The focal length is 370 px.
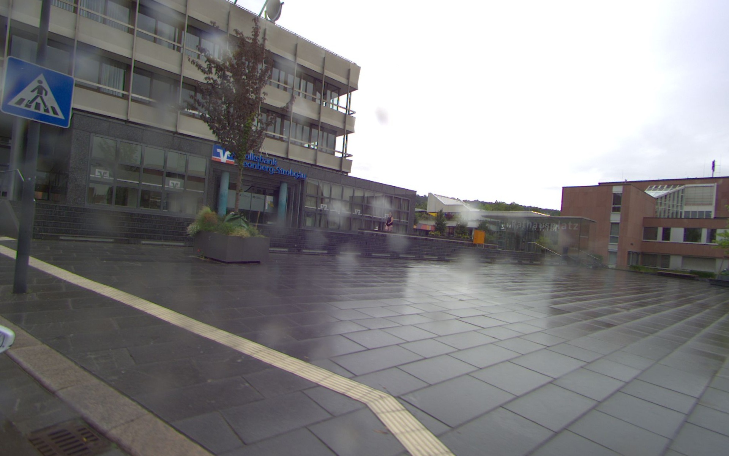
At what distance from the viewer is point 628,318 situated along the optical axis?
913cm

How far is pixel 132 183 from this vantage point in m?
17.6

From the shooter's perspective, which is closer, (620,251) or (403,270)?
(403,270)

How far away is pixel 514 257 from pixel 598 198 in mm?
23139

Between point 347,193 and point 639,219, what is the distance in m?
39.3

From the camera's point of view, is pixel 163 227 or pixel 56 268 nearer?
pixel 56 268

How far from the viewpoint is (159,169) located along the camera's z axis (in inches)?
722

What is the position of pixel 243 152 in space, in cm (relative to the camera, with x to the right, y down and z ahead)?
(-356, -238, 1082)

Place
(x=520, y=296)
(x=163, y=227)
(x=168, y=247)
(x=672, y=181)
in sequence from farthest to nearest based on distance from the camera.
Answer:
1. (x=672, y=181)
2. (x=163, y=227)
3. (x=168, y=247)
4. (x=520, y=296)

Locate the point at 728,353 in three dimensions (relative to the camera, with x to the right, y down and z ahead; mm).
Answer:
(6266, 1915, 6488)

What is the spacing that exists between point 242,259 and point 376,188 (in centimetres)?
1868

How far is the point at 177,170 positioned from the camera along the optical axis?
18.9m

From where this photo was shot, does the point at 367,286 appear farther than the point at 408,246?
No

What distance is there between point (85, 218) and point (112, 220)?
74cm

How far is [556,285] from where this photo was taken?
14661mm

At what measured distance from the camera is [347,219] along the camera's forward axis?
2663 cm

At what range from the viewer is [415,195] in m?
31.0

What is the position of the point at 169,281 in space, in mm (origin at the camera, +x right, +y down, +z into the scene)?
(-3621, 771, 6911)

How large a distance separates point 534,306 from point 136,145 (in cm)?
1817

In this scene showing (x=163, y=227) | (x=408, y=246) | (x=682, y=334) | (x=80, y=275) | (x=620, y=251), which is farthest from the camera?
(x=620, y=251)

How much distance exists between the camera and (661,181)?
5470 cm

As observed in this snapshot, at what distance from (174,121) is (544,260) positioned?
30.1m

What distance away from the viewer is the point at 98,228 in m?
11.7
